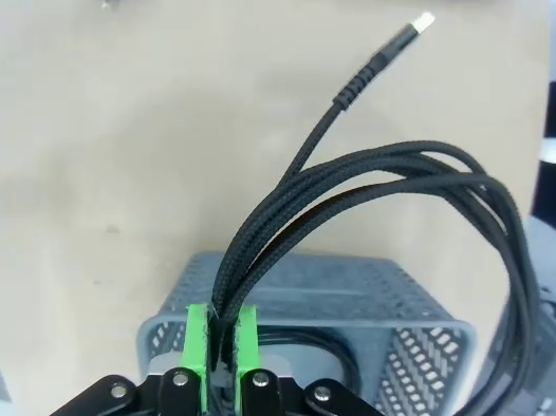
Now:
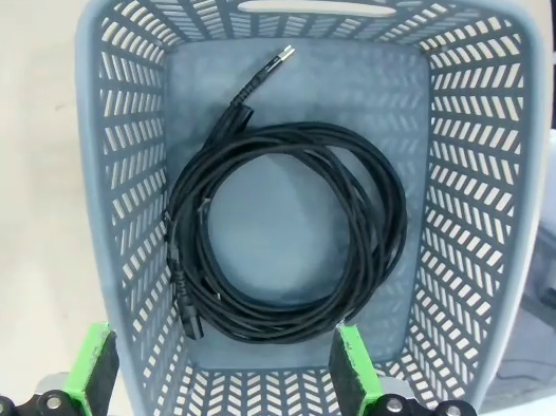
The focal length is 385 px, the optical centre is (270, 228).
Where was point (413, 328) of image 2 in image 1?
out of view
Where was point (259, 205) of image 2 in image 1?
hidden
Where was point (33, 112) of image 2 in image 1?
[74, 282]
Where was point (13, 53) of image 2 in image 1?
[50, 229]
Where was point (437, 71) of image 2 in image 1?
hidden
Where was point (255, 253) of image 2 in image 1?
hidden
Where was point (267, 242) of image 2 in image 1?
hidden
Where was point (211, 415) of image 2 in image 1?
out of view
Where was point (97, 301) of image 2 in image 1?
hidden
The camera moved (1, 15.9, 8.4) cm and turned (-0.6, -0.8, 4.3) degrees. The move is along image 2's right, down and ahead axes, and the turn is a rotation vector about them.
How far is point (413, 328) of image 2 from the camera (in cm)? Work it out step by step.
Same point in image 1: out of view, so can't triangulate
Depth by eye ≈ 31.6 cm
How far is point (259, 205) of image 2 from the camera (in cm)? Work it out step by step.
Same point in image 1: hidden, so can't triangulate
Depth by eye ≈ 29.2 cm
